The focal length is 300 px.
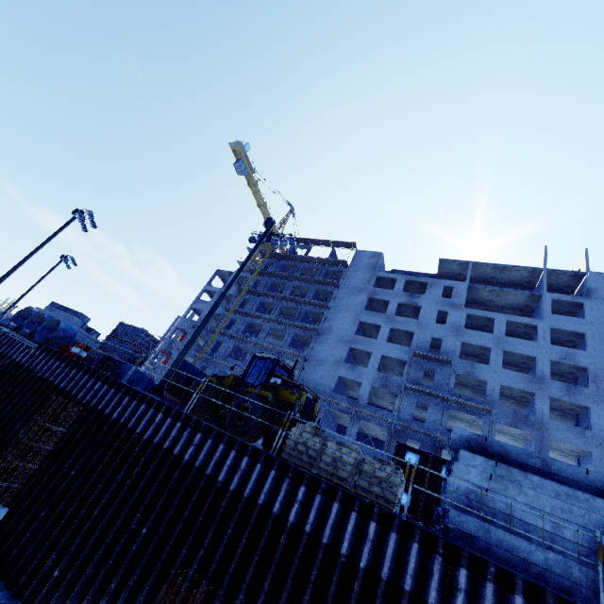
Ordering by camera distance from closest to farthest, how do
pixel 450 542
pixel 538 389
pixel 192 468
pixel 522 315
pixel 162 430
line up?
pixel 450 542
pixel 192 468
pixel 162 430
pixel 538 389
pixel 522 315

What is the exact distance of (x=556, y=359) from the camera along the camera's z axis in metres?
30.4

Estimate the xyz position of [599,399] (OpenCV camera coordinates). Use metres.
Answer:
(26.96, 8.84, 27.34)

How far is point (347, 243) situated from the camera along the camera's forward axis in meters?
47.3

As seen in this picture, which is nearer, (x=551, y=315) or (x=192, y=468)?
(x=192, y=468)

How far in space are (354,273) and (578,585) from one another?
39929 mm

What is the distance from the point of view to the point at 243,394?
45.4 feet

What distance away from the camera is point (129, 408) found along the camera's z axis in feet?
38.5

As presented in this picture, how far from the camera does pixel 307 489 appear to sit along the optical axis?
841 cm

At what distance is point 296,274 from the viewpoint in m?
48.3

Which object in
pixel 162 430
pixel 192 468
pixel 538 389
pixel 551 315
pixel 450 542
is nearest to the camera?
pixel 450 542

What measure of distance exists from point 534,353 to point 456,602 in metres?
32.5

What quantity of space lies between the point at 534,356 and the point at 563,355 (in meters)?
2.51

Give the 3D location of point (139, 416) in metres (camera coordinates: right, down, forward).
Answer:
(-6.15, 4.33, 11.41)

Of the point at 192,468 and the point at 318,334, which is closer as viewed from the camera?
the point at 192,468

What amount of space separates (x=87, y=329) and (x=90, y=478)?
1844 centimetres

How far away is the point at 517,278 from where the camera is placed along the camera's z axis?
39.5 metres

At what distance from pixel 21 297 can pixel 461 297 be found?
5486 centimetres

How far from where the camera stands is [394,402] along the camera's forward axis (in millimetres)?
36812

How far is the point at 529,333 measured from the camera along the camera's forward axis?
35094mm

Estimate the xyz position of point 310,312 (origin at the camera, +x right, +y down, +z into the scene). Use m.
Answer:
(1.32, 1.60, 44.50)

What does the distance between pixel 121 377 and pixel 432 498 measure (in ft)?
67.3

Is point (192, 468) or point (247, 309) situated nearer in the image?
point (192, 468)
